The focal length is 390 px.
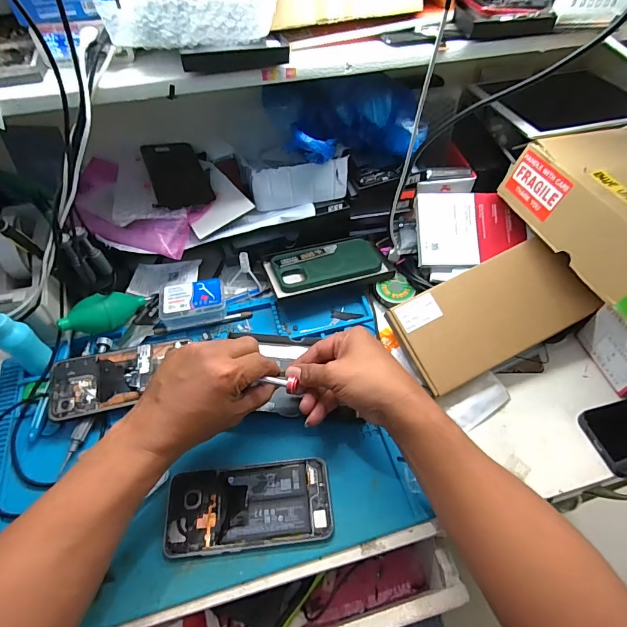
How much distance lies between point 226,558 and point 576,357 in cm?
47.6

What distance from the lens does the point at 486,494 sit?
0.988 ft

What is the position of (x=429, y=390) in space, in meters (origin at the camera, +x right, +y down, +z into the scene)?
(0.134, 0.089, 0.447)

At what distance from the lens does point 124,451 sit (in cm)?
31.4

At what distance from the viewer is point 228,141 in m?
0.61

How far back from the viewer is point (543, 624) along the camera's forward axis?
277mm

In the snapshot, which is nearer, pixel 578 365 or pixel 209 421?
pixel 209 421

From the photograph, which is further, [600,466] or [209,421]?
[600,466]

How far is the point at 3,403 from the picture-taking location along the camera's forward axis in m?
0.46

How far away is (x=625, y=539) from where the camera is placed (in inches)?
46.43

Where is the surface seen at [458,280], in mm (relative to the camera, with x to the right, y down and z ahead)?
(178, -40, 476)

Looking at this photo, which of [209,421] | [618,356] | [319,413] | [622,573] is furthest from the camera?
[622,573]

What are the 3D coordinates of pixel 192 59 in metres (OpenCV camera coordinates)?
(-0.113, -0.237, 0.361)

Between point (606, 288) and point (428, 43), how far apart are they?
1.071 ft

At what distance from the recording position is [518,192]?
489 millimetres

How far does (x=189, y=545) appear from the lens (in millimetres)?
370

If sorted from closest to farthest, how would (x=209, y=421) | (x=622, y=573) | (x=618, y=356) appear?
(x=209, y=421) → (x=618, y=356) → (x=622, y=573)

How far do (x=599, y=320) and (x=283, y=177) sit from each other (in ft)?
1.43

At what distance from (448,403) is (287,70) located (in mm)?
409

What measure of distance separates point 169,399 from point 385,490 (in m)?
0.23

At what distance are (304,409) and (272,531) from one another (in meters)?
0.12

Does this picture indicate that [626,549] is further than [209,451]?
Yes

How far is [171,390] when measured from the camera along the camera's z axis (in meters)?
0.33
